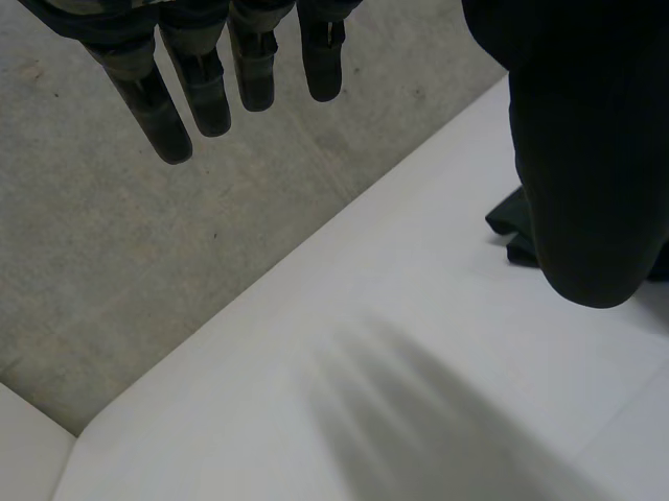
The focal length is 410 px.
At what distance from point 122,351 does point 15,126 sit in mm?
343

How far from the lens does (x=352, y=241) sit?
60.2 cm

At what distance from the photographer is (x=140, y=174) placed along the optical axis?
0.59 metres

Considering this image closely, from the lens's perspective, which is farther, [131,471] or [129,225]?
[129,225]

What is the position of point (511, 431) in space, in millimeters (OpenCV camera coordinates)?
(123, 124, 283)

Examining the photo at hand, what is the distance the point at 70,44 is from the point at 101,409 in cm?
52.7

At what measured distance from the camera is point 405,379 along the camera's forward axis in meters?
0.37

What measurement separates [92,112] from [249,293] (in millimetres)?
336

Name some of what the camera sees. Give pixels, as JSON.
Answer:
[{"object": "shorts", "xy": [512, 224]}]

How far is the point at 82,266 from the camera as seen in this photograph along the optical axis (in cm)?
58.8

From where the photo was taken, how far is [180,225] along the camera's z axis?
623 mm

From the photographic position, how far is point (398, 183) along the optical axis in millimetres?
661

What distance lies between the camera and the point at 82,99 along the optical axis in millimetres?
548

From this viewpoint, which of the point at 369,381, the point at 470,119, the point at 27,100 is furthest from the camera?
the point at 470,119

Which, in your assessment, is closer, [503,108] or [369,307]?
[369,307]

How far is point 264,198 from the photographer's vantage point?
2.159 ft

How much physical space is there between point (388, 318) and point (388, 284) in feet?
0.18

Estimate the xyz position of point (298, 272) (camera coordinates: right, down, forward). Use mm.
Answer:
(-55, 28, 614)
